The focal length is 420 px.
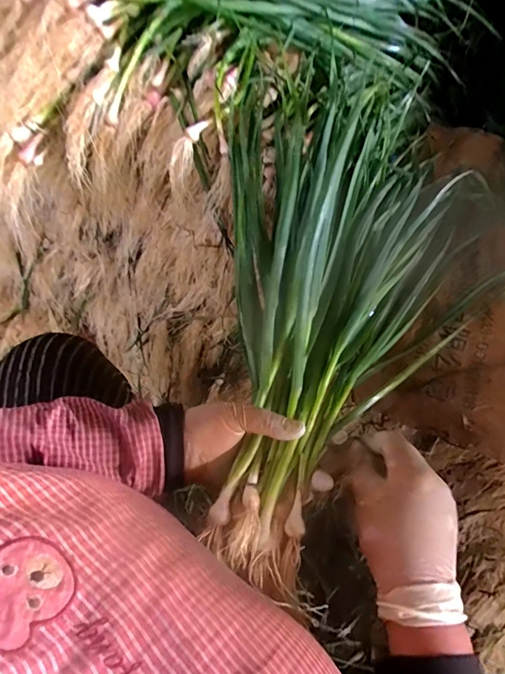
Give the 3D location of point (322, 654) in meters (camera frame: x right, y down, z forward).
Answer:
(0.042, 0.190, 0.249)

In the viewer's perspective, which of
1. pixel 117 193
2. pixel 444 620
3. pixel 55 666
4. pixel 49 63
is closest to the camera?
pixel 55 666

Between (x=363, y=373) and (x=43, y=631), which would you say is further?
(x=363, y=373)

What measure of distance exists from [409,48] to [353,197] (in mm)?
330

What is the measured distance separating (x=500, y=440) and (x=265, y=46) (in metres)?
0.516

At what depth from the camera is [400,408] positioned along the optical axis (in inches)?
18.31

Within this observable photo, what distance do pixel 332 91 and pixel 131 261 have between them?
36.4 centimetres

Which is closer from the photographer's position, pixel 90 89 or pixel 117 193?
pixel 90 89

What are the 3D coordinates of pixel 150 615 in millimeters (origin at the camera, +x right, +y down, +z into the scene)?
(-52, 143, 214)

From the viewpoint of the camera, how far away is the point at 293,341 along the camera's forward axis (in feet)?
1.256

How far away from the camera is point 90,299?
75.1 cm

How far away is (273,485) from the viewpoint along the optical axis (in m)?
0.336

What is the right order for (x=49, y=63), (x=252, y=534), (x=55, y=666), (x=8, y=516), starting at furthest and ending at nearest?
(x=49, y=63)
(x=252, y=534)
(x=8, y=516)
(x=55, y=666)

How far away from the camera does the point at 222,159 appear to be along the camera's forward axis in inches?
18.73

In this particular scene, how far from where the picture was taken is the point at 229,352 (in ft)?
1.974

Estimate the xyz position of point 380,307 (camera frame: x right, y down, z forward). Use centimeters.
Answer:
(13.1, -3.0, 42.5)

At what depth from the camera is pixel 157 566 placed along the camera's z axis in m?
0.237

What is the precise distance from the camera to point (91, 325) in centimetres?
81.0

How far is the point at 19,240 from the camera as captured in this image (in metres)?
0.675

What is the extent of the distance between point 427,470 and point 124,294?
0.556 m

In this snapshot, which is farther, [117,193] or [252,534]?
[117,193]

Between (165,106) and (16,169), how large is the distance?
0.191 meters

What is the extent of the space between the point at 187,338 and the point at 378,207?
12.45 inches
